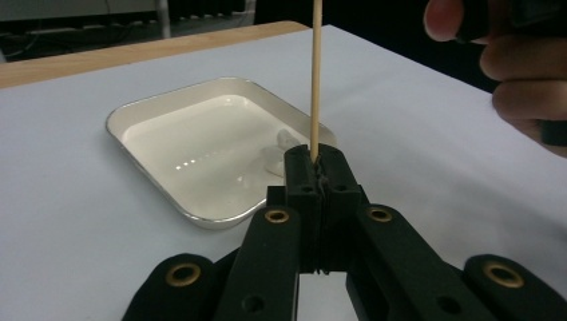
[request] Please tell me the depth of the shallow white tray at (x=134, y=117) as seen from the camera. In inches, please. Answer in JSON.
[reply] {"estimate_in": 9.9}
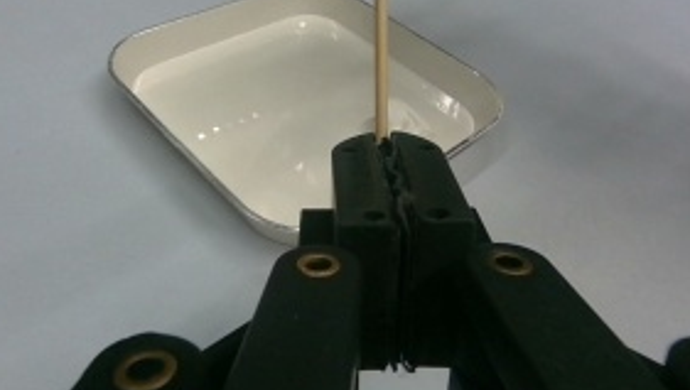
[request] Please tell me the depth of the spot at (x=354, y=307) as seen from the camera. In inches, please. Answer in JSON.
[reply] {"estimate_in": 2.6}
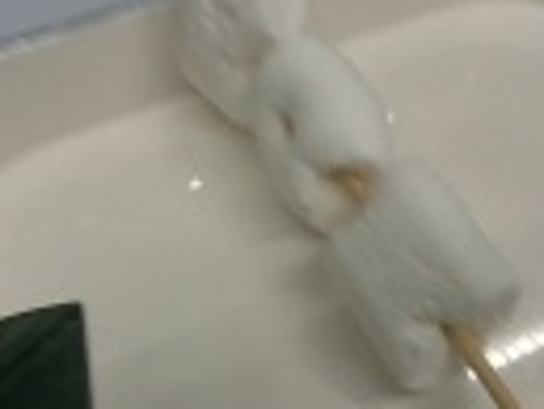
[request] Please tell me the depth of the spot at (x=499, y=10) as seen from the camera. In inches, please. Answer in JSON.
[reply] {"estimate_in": 7.7}
